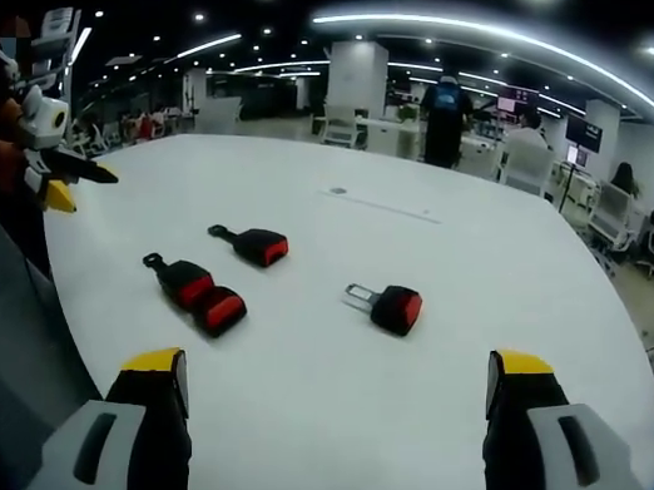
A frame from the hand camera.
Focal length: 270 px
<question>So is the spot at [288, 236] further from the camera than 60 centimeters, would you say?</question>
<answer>Nope</answer>
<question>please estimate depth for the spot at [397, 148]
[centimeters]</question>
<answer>Depth: 285.9 centimeters.</answer>
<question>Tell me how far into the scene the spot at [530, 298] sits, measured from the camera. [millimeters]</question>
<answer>Roughly 311 millimeters.</answer>
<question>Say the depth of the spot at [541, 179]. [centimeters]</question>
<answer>It's 181.0 centimeters away.</answer>
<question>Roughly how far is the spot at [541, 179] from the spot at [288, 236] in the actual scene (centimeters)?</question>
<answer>Approximately 255.3 centimeters.</answer>
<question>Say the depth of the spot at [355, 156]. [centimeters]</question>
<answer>The camera is 104.6 centimeters from the spot at [355, 156].</answer>
